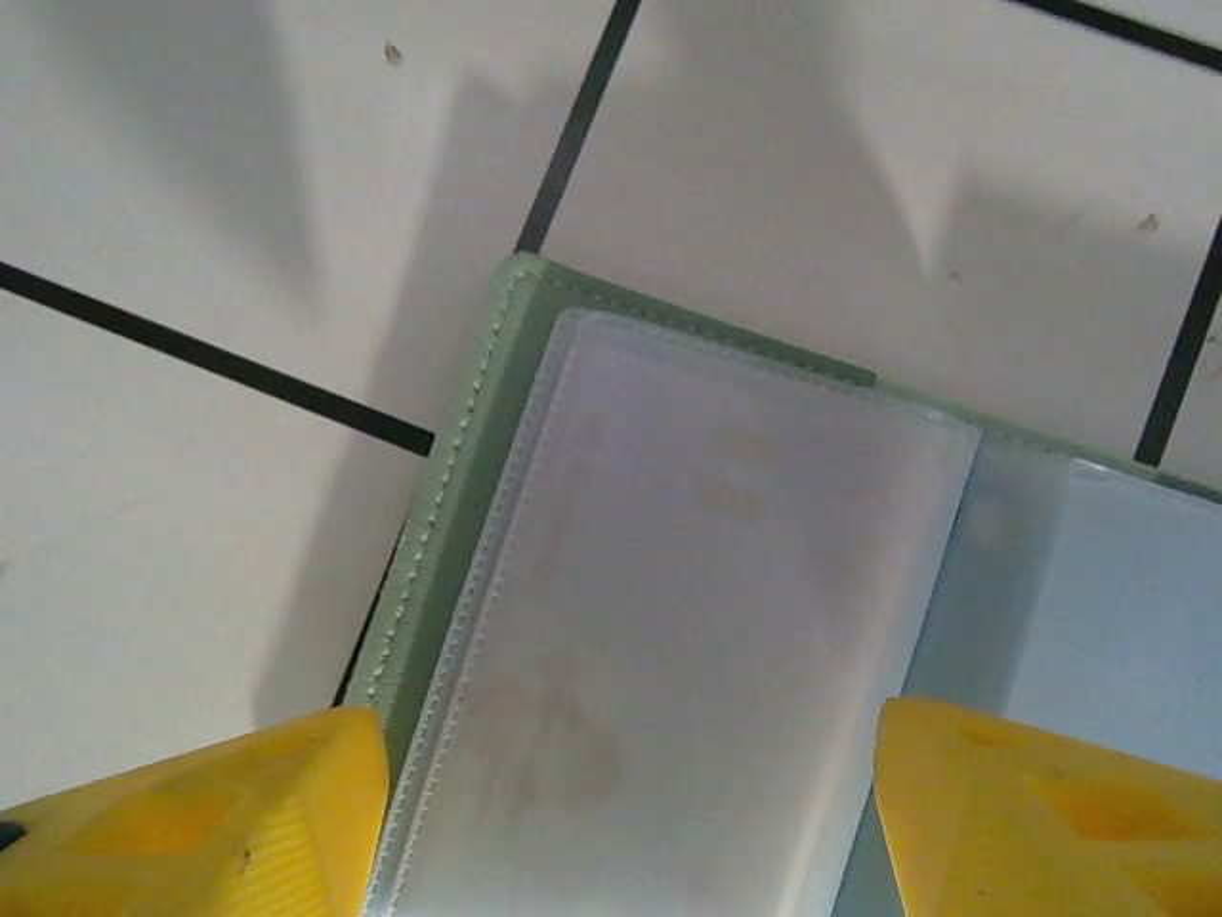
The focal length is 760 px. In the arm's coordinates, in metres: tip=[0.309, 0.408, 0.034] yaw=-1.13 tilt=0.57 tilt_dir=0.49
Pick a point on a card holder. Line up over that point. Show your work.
Card holder: at (688, 652)
Spot straight below the gripper: (631, 709)
Gap right in the picture ≈ 0.008 m
Gap up in the picture ≈ 0.008 m
Picture right, in the arm's axes = (cos(yaw), sin(yaw)) = (cos(-1.13), sin(-1.13)) = (0.427, -0.904)
Picture up, in the arm's axes = (-sin(yaw), cos(yaw)) = (0.904, 0.427)
Move = gap right × picture right + gap up × picture up = 0.008 × (0.427, -0.904) + 0.008 × (0.904, 0.427) = (0.011, -0.004) m
New position = tip + move = (0.309, 0.408) + (0.011, -0.004) = (0.320, 0.404) m
Length of the move = √(0.011² + (-0.004)²) = 0.012 m
Already lined up (within 0.02 m)? 0.012 < 0.02, so yes
